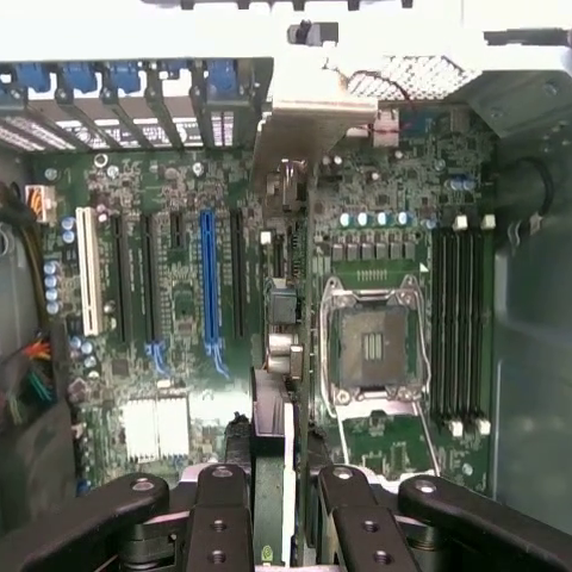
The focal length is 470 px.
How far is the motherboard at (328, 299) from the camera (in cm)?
33.5
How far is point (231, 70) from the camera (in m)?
0.20
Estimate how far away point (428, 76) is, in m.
0.25
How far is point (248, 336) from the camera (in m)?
0.34
